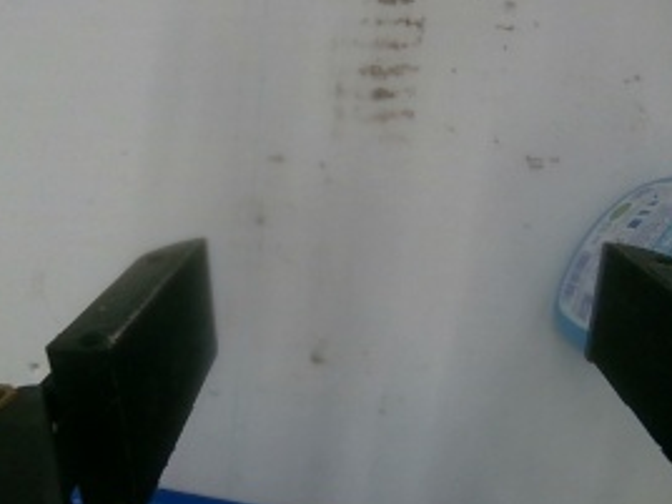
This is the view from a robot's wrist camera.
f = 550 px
### need distance the spot at pixel (38, 46) to the spot at pixel (272, 89)
Report lengths in centimetres. Number only.
12.3

### Calculate the distance from the spot at pixel (367, 111) to the spot at pixel (638, 257). Report lengths in centimetres. Number only.
19.0

### Which one is closer to the lens, the spot at pixel (151, 46) or the spot at pixel (638, 257), in this image?
spot at pixel (638, 257)

### Give me the range from the camera to the spot at pixel (272, 89). Report lengths in centimetres. Number only.
26.9

